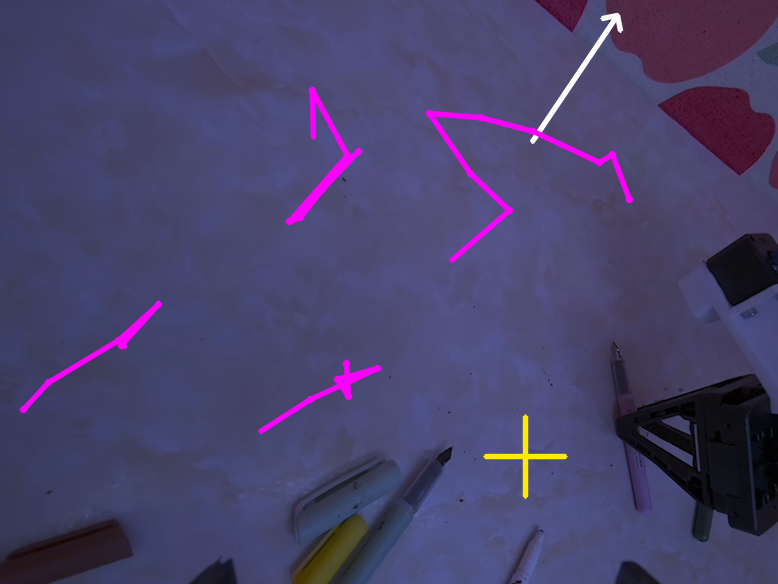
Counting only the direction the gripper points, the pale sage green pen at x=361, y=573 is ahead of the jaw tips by 68mm.
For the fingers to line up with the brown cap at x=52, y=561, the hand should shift 132mm to the left.
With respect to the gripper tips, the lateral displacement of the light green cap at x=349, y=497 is 34mm to the left.
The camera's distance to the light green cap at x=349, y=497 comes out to 197mm.
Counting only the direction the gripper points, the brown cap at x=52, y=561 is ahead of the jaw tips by 39mm.
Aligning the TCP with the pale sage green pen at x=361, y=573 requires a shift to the left.
